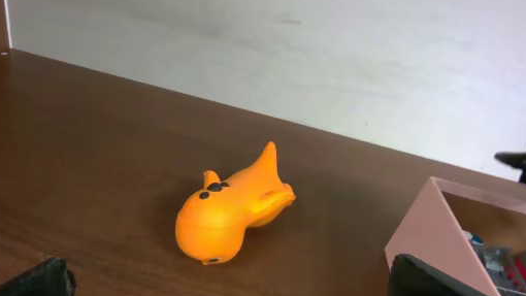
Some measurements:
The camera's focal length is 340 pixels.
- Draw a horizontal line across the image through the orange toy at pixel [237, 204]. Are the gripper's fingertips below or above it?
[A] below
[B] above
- A
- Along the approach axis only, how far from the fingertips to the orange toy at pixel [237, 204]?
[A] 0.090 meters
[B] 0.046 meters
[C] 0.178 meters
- C
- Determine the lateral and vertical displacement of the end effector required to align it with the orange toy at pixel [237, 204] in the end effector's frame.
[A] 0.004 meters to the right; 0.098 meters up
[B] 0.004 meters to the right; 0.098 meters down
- B
